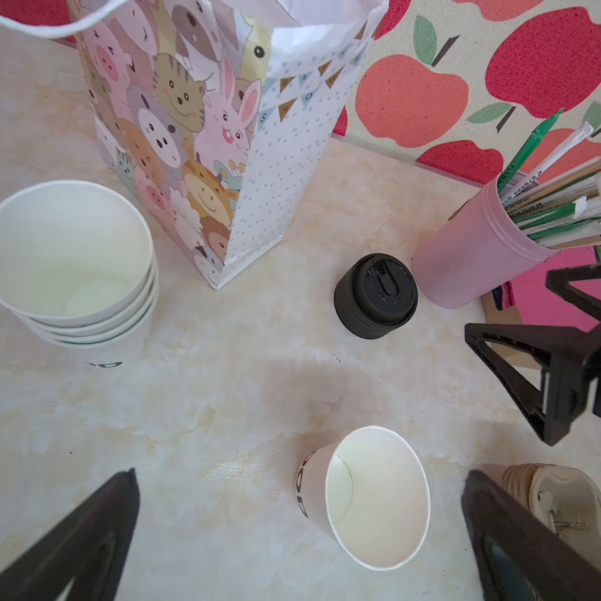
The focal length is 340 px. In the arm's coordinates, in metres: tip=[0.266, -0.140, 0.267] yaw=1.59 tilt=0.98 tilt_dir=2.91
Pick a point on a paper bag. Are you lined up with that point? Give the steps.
Paper bag: pixel (190, 135)
Spot straight below the gripper: (205, 478)
Error right in the picture ≈ -0.053 m
Error up in the picture ≈ 0.209 m
Picture right, in the arm's axes = (cos(yaw), sin(yaw)) = (cos(1.59), sin(1.59)) = (-0.019, 1.000)
Picture up, in the arm's axes = (-sin(yaw), cos(yaw)) = (-1.000, -0.019)
Move = error right × picture right + error up × picture up = -0.053 × (-0.019, 1.000) + 0.209 × (-1.000, -0.019) = (-0.208, -0.057) m
Target = tip + move = (0.266, -0.140) + (-0.208, -0.057) = (0.058, -0.197) m
Length of the move = √((-0.208)² + (-0.057)²) = 0.216 m
Lined up (within 0.02 m)? 0.216 ≥ 0.02, so no
